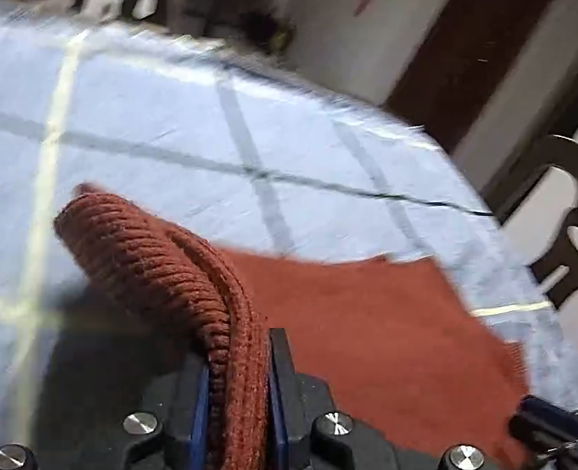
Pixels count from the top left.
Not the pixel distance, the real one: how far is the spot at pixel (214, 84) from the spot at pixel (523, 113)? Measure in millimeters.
2816 millimetres

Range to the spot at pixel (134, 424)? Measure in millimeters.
75 millimetres

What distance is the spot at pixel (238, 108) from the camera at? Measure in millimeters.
426 millimetres

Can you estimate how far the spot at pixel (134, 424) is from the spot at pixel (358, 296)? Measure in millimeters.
239 millimetres

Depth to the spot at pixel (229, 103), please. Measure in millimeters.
425 millimetres

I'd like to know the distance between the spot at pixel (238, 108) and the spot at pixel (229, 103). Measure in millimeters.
11 millimetres

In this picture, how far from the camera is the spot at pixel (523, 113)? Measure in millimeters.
2575 millimetres

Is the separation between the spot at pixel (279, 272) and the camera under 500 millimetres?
yes

